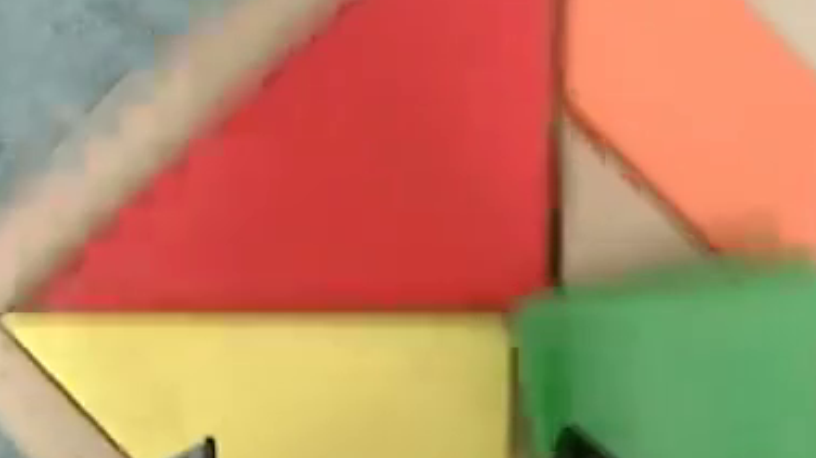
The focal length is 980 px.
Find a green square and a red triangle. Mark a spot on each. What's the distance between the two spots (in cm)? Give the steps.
Green square: pixel (686, 380), depth: about 12.7 cm
Red triangle: pixel (372, 153), depth: about 13.2 cm
Offset across the image: about 5.1 cm
Depth offset = 13.2 - 12.7 = 0.5 cm
Total distance = sqrt(offset across the image^2 + depth offset^2) = sqrt(5.1^2 + 0.5^2) = 5.1 cm
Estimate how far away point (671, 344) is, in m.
0.126
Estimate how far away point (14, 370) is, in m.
0.134
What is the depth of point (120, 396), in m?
0.133
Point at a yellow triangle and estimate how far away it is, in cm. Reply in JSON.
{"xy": [328, 456], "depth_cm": 13.3}
